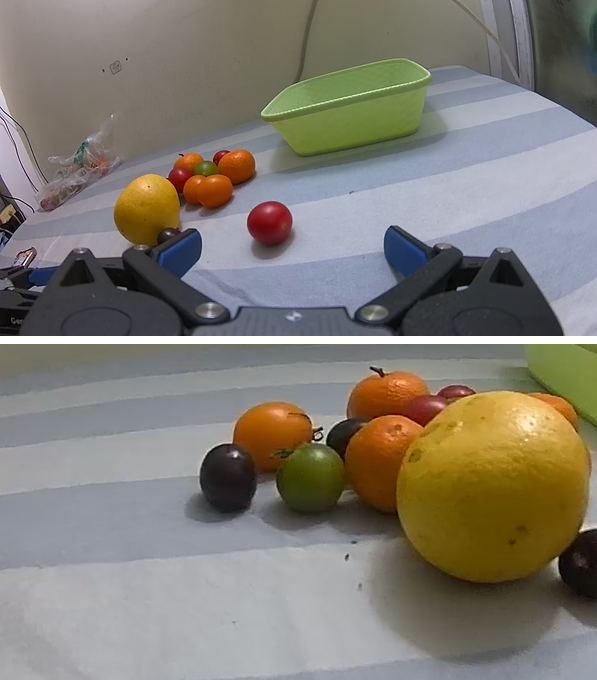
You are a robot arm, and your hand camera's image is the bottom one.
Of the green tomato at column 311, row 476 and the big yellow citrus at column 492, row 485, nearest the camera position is the big yellow citrus.
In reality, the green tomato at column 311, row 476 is 2.7 cm wide.
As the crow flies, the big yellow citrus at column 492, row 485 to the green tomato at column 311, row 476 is 8.2 cm.
